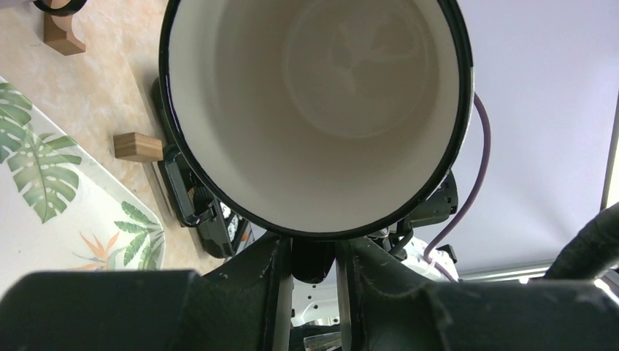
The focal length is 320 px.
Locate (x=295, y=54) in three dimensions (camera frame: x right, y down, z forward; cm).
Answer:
(-0.9, -5.4, 14.1)

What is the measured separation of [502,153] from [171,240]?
0.773 m

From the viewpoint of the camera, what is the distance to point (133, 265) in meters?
0.389

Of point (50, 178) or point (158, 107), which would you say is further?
point (158, 107)

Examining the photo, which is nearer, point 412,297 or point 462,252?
point 412,297

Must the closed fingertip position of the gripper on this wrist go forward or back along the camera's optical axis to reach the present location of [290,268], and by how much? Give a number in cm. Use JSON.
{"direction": "back", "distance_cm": 2.7}

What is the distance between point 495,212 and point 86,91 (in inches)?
36.08

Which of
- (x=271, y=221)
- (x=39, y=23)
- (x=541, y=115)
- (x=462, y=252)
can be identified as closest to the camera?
(x=271, y=221)

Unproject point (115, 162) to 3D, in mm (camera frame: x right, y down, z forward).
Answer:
(-253, -16, 397)

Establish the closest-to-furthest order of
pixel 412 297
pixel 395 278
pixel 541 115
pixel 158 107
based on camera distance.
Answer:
pixel 412 297 < pixel 395 278 < pixel 158 107 < pixel 541 115

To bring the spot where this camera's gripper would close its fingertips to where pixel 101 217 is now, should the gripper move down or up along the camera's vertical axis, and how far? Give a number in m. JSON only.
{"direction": "down", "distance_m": 0.028}

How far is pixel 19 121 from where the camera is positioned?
0.277m

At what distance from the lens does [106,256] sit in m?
0.349

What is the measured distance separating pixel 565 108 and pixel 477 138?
0.676ft

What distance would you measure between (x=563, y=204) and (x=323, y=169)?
960mm

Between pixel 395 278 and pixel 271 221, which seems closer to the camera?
pixel 395 278

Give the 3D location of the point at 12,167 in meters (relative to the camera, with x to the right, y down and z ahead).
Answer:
(-0.257, -0.007, 0.265)

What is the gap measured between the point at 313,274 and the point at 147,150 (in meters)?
0.374

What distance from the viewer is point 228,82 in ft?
0.419

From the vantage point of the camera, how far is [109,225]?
0.362 meters

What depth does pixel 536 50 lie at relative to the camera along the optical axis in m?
0.700

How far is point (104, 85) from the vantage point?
0.398 metres

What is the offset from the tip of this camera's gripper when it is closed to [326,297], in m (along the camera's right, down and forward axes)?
(0.021, 0.193, 0.398)

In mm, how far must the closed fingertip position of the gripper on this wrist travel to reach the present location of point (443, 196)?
190

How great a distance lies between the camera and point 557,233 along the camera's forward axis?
862 mm

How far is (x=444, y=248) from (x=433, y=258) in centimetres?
9.0

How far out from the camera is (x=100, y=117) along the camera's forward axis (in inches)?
15.07
